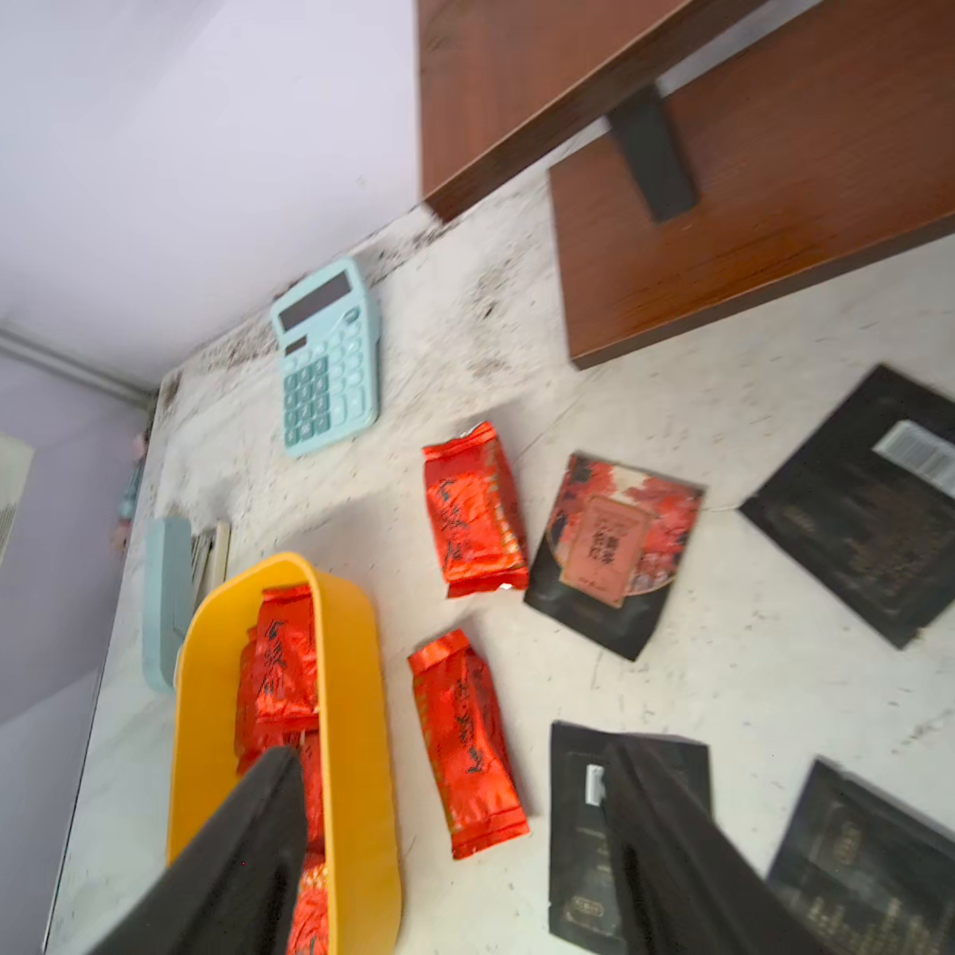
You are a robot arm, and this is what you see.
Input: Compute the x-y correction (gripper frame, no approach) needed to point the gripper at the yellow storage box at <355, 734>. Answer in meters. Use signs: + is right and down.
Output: (-0.058, 0.189)
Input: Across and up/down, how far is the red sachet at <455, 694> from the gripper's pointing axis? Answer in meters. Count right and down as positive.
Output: (0.002, 0.169)
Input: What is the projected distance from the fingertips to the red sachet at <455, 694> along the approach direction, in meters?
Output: 0.167
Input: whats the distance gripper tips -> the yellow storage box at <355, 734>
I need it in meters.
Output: 0.253
